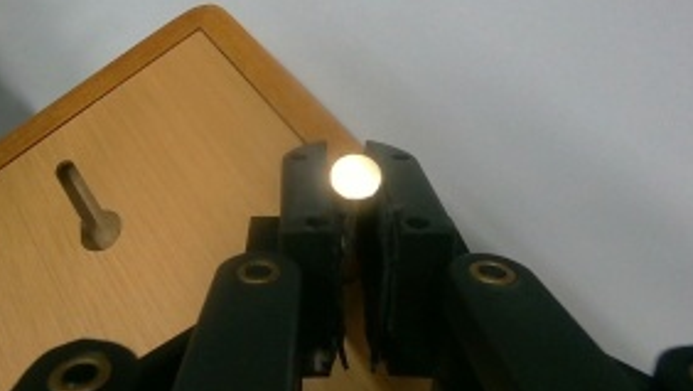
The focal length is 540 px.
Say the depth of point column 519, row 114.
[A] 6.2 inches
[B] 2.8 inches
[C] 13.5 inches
A
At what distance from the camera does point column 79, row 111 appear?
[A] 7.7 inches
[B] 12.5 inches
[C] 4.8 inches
C
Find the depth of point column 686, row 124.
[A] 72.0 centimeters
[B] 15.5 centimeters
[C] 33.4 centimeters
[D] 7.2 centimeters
B
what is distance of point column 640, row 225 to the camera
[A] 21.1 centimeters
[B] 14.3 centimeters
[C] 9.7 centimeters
B
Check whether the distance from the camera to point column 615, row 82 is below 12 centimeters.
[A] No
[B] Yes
A
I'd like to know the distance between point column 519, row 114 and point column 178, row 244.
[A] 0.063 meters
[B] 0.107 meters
B
